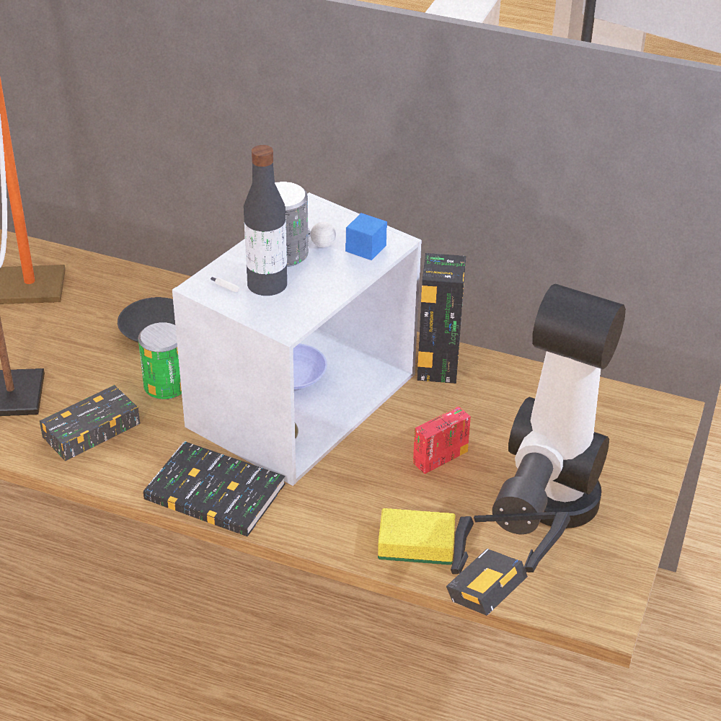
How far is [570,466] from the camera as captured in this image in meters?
2.02

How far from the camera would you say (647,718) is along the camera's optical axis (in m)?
2.70

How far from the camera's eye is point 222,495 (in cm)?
210.3

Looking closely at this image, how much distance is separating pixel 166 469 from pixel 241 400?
0.534ft

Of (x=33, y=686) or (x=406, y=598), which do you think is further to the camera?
(x=33, y=686)

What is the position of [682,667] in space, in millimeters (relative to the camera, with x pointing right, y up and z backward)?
(648, -617, -2799)

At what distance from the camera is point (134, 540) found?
3.04 m

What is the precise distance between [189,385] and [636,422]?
2.377 ft

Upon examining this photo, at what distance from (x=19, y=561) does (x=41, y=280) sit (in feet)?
2.51

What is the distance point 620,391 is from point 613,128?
460 millimetres

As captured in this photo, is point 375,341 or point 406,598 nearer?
point 406,598

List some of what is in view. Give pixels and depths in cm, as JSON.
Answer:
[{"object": "block", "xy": [365, 236], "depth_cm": 210.8}]

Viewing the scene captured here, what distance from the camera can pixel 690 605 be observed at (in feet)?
9.59

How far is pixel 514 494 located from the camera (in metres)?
1.92

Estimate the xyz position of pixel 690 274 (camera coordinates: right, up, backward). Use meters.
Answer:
(0.599, 0.156, -2.525)

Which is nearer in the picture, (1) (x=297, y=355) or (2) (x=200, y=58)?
(1) (x=297, y=355)

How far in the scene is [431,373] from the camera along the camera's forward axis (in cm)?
232.7

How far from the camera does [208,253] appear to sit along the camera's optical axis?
9.590 feet
